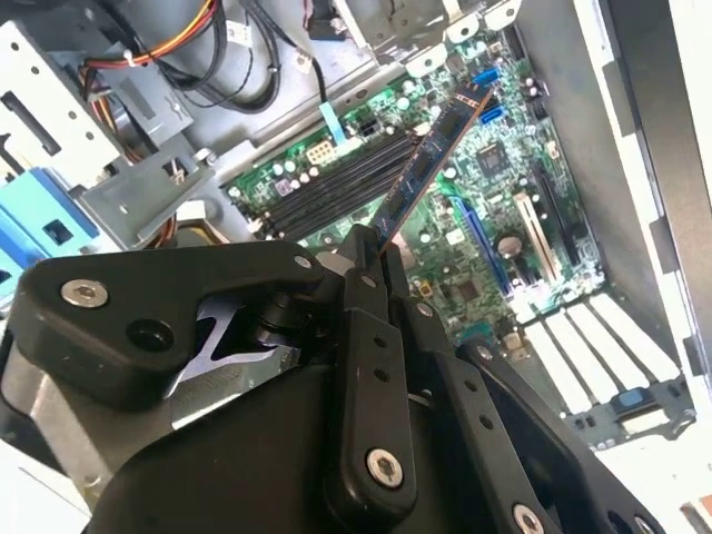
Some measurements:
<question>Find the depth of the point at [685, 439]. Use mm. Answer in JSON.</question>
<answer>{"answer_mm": 263}</answer>
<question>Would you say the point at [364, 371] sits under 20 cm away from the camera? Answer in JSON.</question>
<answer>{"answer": true}</answer>
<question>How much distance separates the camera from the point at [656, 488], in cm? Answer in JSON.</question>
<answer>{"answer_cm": 52.9}</answer>
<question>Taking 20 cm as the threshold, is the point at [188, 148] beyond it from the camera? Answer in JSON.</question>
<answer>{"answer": true}</answer>
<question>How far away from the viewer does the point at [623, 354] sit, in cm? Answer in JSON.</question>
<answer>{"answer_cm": 33.2}</answer>
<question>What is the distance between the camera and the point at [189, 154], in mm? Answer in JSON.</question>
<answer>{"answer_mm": 332}</answer>
